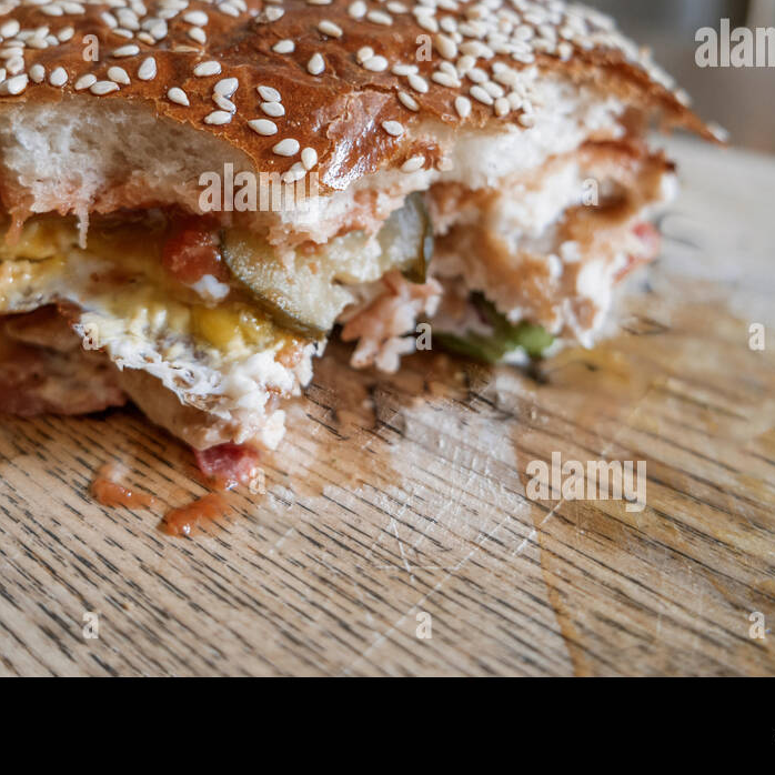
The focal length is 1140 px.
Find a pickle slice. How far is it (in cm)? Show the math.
Location: (329, 268)
Edges: (244, 289), (432, 241)
Apparent size = sqrt((432 - 244)^2 + (289 - 241)^2) = 194 px
Physical size ≈ 2.4 cm
Distance from the camera = focal length * physical size / apparent size = 1140 * 2.4 / 194 = 14.1 cm
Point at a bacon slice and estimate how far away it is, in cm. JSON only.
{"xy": [19, 368], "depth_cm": 14.3}
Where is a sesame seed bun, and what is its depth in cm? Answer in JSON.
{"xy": [263, 64], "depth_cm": 13.8}
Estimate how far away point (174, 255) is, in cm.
13.6
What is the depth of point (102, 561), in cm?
12.0
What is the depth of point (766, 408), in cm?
14.7
